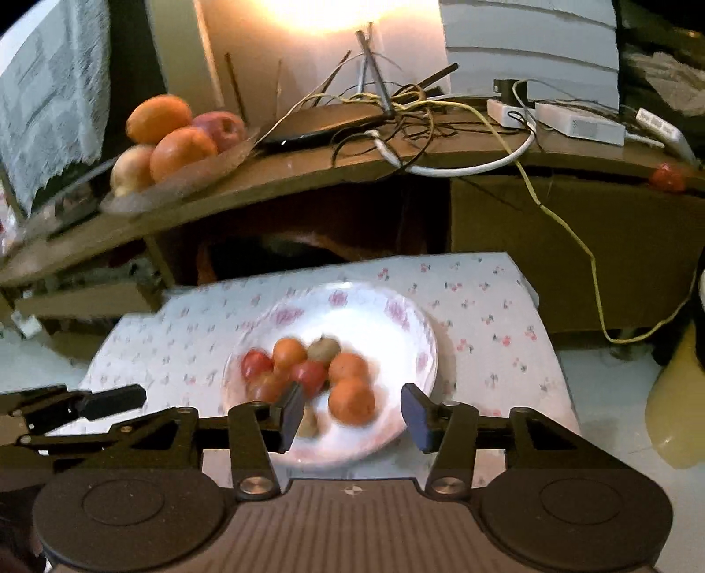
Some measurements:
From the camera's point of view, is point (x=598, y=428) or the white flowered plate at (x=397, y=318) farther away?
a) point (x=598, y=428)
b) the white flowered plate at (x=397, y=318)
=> a
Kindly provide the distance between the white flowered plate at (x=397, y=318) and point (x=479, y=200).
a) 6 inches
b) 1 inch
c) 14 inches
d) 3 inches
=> a
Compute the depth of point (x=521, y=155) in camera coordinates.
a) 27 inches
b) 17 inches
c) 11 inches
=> c
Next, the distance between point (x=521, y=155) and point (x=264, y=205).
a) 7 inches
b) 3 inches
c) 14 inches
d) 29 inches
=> c
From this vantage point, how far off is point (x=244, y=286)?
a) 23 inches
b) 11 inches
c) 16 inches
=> c
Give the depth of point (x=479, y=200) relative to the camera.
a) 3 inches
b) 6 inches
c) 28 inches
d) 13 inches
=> d
